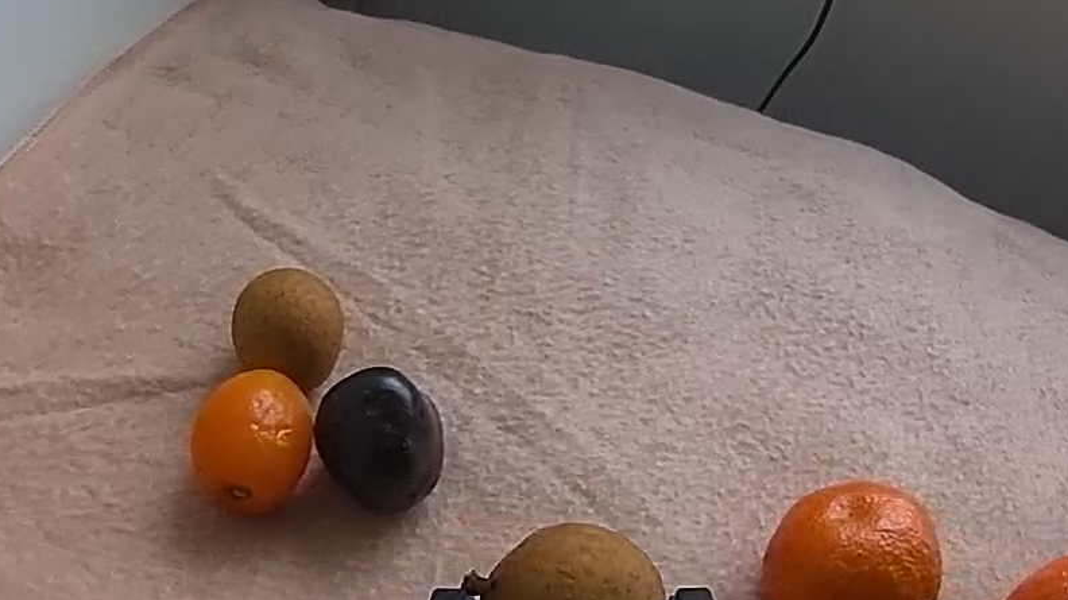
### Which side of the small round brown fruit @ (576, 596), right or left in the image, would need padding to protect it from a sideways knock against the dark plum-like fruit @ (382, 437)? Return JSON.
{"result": "left"}

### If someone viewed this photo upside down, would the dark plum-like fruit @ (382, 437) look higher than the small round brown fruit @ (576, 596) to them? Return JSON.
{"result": "no"}

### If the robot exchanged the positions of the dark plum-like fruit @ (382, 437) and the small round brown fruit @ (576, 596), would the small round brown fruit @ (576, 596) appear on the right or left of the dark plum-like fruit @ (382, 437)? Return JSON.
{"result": "left"}

